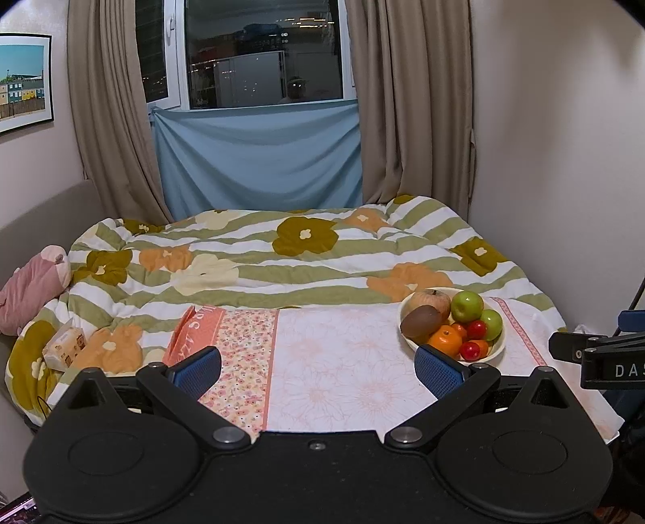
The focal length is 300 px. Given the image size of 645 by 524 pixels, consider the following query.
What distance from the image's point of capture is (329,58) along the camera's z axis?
129.5cm

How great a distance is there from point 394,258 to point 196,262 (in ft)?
2.369

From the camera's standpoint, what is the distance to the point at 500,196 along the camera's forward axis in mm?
1212

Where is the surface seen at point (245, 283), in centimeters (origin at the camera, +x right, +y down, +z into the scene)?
(-23.2, 1.0, 96.0)

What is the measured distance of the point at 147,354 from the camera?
72.2 cm

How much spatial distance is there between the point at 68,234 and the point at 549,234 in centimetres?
207.5

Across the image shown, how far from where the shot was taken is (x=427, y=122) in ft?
4.048

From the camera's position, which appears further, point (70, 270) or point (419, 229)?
point (419, 229)

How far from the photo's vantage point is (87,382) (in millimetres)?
75

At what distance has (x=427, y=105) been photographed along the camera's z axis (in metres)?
1.191

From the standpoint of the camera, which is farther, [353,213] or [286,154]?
[286,154]

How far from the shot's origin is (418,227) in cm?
124.2

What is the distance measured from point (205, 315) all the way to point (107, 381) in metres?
0.499

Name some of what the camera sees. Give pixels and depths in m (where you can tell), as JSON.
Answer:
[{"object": "pink plush", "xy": [32, 286]}, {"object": "flowered quilt", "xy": [282, 258], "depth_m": 1.070}, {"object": "tissue pack", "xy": [65, 349], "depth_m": 0.594}, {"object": "bowl", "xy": [498, 350], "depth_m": 0.394}]

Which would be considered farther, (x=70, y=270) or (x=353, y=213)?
(x=353, y=213)

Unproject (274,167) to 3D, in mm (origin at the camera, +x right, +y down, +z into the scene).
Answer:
(-232, -615, 1548)

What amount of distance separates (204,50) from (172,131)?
500mm

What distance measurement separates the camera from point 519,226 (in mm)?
1115
